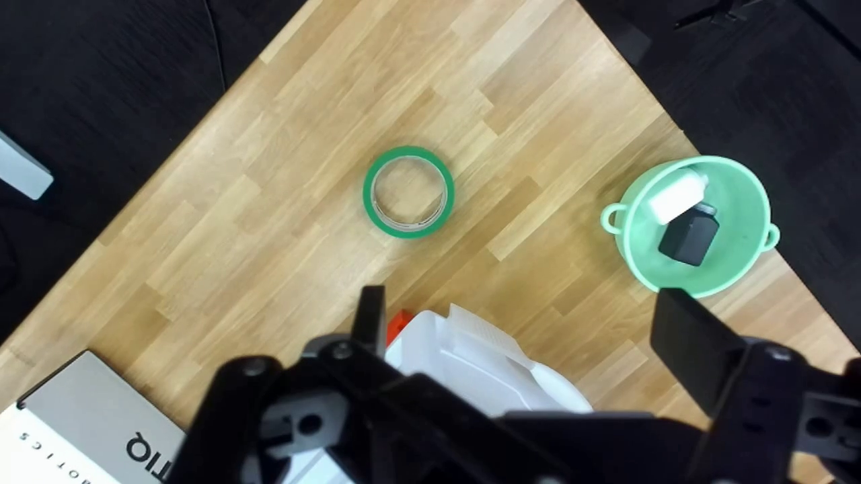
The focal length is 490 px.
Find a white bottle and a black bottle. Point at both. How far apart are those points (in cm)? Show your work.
White bottle: at (675, 195), depth: about 53.1 cm
Black bottle: at (689, 236), depth: about 54.0 cm
Gap in the image plane: about 4.8 cm
Depth gap = 54.0 - 53.1 = 0.9 cm
Total distance = sqrt(gap in the image plane^2 + depth gap^2) = sqrt(4.8^2 + 0.9^2) = 4.9 cm
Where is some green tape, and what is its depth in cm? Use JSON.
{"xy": [447, 191], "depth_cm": 52.7}
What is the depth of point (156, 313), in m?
0.580
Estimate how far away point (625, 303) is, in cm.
60.3
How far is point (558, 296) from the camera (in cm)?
59.6
